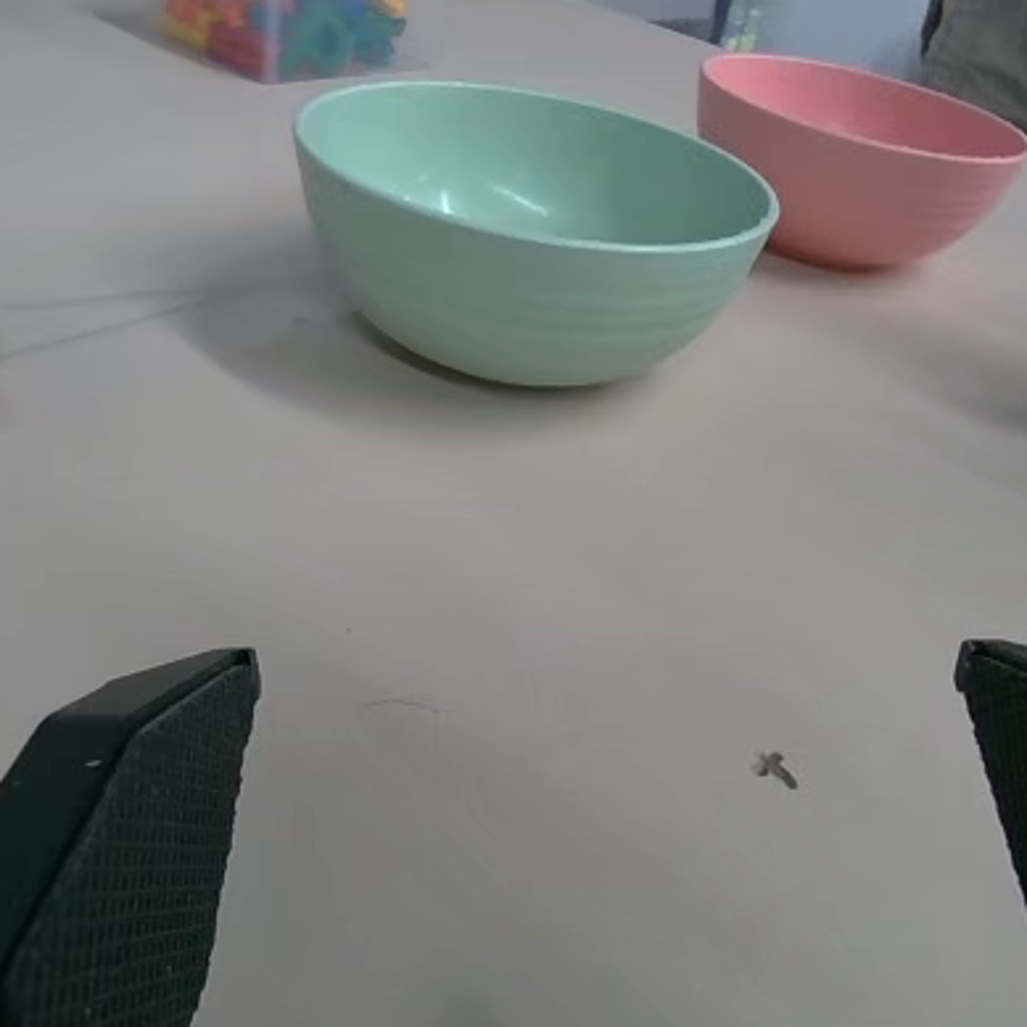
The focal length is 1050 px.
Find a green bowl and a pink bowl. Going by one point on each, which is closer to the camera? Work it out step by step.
Green bowl: at (534, 270), depth: about 25.3 cm
Pink bowl: at (880, 165), depth: about 37.8 cm
Comparison: 25.3 < 37.8
Closer to the camera: green bowl
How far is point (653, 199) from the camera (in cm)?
34.1
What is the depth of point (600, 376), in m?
0.295
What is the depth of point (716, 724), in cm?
20.7
